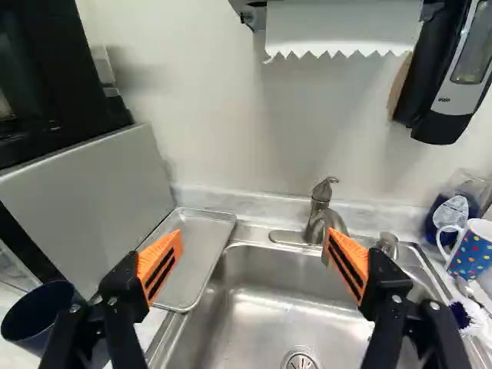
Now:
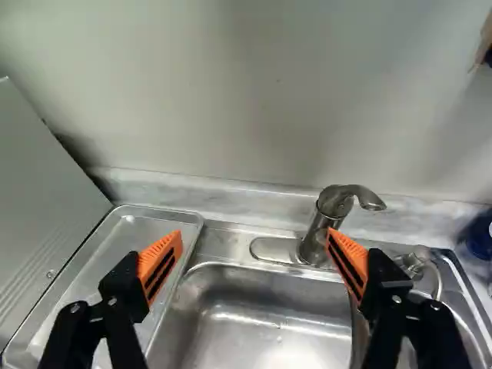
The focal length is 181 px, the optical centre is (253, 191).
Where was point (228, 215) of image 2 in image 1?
[254, 217]
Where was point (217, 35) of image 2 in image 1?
[260, 111]
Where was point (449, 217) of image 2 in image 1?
[407, 216]
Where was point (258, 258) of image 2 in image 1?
[275, 241]
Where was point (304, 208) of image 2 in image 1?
[306, 212]
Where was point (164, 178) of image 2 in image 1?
[212, 189]
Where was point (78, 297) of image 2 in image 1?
hidden
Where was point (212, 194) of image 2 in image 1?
[244, 200]
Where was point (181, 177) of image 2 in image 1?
[224, 188]
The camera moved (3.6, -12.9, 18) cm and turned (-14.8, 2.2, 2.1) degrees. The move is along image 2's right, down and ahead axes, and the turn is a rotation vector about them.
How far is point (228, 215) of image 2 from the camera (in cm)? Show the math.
In image 1: (254, 217)
Lens distortion: small
Corrected for the turn = (254, 217) rotated by (14.8, -2.2, -2.1) degrees = (247, 170)
Parallax in y = 170 - 215 = -45 px
Pixels from centre = 170 - 191 = -21 px
Depth = (focal length × move down - pixels from centre × move ahead) / parallax = (181 × (-12.9) - (-21) × 18) / (-45) = (-2334.9 - (-378)) / (-45) = -1956.9 / (-45) = 43.5 cm
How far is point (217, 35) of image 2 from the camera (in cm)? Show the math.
In image 1: (260, 111)
Lens distortion: small
Corrected for the turn = (260, 111) rotated by (14.8, -2.2, -2.1) degrees = (249, 46)
Parallax in x = 249 - 217 = 32 px
Pixels from centre = 249 - 253 = -4 px
Depth = (focal length × move right - pixels from centre × move ahead) / parallax = (181 × 3.6 - (-4) × 18) / 32 = (651.6 - (-72)) / 32 = 723.6 / 32 = 22.6 cm
